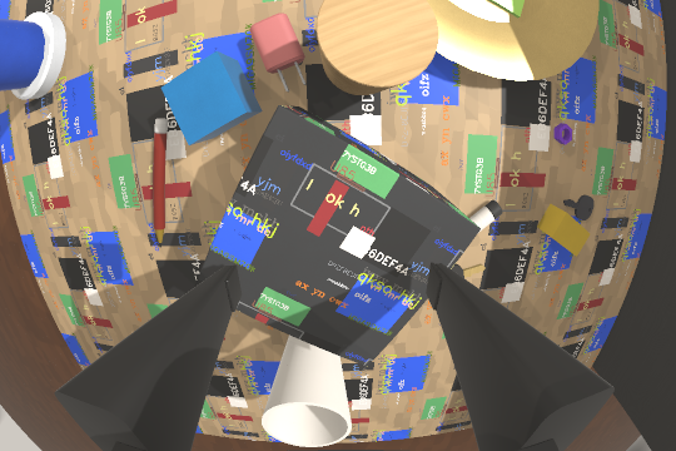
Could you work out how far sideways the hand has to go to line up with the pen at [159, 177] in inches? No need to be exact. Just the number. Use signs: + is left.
+5
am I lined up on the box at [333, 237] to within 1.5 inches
Yes.
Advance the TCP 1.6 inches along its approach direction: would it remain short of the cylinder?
No.
